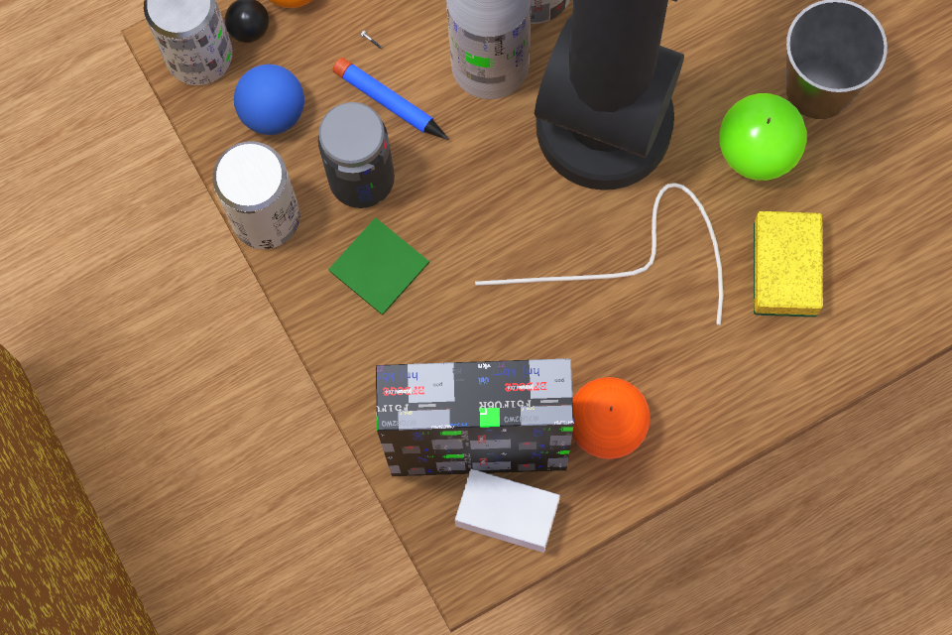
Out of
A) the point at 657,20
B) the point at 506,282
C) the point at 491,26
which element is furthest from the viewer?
the point at 506,282

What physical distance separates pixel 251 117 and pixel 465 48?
215mm

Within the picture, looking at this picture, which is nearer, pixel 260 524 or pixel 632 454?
pixel 632 454

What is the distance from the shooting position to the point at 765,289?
5.750 ft

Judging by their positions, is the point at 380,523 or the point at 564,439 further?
the point at 380,523

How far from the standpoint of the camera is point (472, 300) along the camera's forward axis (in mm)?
1789

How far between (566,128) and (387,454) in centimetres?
34.5

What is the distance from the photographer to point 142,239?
2.616 metres

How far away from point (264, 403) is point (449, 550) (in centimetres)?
87.0

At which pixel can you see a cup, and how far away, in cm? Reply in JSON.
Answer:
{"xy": [832, 57], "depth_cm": 183.4}

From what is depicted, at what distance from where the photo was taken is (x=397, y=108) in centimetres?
182.4

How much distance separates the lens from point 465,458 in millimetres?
1675

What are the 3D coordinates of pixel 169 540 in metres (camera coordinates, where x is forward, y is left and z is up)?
(2.507, 0.403, -0.293)

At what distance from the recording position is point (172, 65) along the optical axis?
181.3cm

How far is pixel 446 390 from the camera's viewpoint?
1.554m

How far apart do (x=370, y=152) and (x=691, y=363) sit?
357mm

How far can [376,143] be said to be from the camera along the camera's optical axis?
5.568 feet

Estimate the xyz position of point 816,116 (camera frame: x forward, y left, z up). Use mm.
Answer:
(1821, -325, 192)
